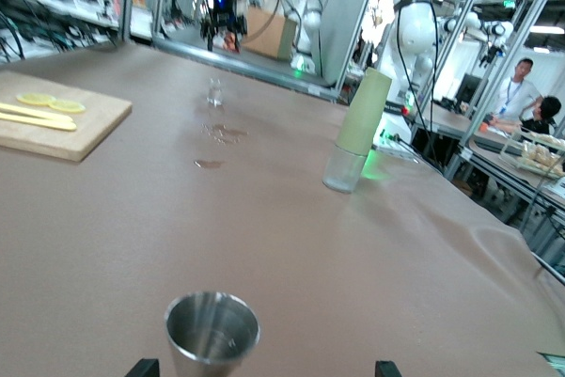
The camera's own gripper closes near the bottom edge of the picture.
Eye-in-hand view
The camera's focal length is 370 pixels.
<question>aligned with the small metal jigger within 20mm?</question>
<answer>No</answer>
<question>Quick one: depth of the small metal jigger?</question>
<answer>196mm</answer>
